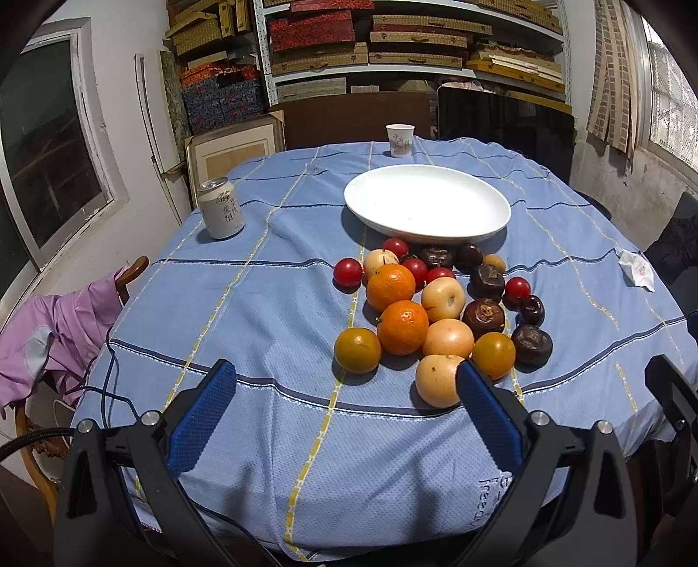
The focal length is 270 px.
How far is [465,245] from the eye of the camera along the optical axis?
28.7cm

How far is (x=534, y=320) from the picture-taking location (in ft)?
0.682

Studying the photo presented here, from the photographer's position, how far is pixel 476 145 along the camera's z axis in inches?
27.09

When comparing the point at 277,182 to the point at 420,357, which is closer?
the point at 420,357

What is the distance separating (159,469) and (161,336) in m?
0.269

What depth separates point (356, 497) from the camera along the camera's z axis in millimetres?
132

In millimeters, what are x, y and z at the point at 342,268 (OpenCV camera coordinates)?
(-2, -20, 278)

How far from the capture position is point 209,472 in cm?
14.6

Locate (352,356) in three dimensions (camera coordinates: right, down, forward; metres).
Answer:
(0.005, 0.052, 0.196)

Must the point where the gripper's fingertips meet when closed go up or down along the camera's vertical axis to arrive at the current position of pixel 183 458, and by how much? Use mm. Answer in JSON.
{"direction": "down", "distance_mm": 17}

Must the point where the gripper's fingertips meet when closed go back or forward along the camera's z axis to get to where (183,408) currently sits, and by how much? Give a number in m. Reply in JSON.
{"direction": "back", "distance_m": 0.060}

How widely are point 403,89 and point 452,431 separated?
165.9cm

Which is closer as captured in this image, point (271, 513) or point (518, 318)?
point (271, 513)

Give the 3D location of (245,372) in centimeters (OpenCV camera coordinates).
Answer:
(-8.8, 7.5, 21.9)

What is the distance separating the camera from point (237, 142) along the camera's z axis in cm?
129.9

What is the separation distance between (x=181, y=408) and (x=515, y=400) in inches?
4.47

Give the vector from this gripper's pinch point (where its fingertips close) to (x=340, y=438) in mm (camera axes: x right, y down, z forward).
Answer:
(-3, 72, 39)

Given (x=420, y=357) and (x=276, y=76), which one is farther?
(x=276, y=76)

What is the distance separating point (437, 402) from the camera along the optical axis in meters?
0.165

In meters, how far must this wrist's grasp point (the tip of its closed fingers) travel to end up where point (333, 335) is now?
0.115

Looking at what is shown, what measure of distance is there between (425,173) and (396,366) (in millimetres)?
389

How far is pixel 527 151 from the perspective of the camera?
3.923 ft

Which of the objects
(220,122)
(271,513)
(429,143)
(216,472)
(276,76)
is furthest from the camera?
(220,122)

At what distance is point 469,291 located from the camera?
26.7 cm

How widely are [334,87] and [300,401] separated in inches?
62.21

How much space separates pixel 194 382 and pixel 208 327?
0.068m

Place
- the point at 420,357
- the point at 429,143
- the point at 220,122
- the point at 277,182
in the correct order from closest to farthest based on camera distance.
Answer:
the point at 420,357, the point at 277,182, the point at 429,143, the point at 220,122
